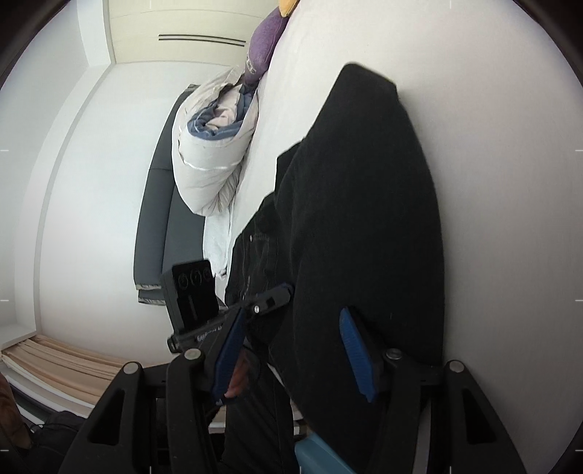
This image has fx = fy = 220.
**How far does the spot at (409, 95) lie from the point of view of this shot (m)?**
0.098 m

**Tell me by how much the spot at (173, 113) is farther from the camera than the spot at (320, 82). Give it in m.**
1.110 m

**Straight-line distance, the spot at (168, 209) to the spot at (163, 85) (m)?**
1.318 m

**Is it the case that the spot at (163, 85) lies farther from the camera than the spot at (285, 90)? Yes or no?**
Yes

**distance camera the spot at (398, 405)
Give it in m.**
0.048 m

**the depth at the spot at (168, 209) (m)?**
1.282 m

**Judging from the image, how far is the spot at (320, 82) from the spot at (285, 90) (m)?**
0.196 m

